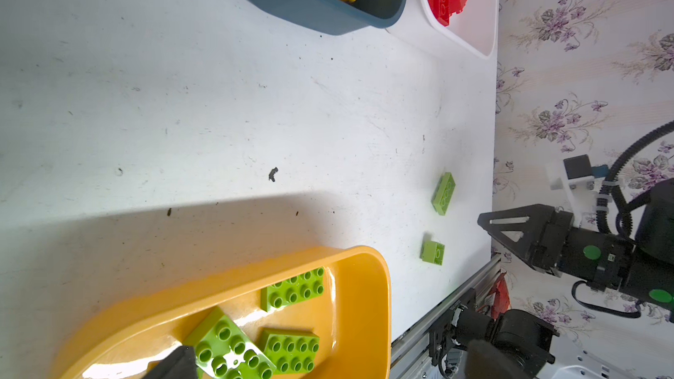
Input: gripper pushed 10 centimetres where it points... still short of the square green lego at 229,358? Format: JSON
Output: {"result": false}
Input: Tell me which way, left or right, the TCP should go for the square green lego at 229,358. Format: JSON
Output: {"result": "left"}
